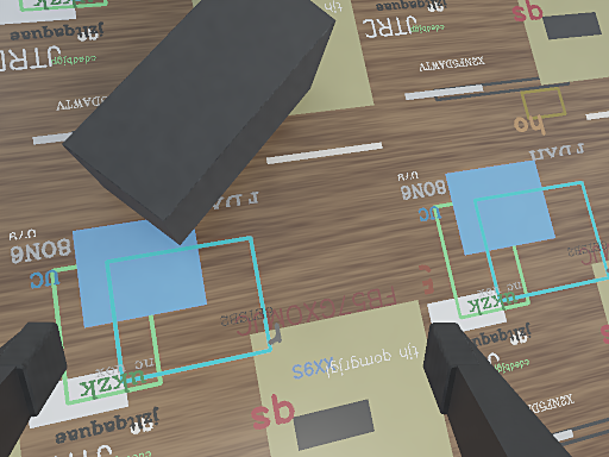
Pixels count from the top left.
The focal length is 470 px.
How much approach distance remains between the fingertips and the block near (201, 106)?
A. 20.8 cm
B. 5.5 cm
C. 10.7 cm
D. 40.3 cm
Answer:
C
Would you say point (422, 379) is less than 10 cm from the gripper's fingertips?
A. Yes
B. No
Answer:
B
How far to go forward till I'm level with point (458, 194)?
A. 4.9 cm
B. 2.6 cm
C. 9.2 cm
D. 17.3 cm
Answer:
D
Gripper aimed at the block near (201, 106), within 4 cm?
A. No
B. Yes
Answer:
A
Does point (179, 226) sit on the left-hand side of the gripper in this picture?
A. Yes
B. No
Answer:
A
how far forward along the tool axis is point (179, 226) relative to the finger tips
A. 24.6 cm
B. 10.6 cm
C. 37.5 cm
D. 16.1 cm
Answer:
B
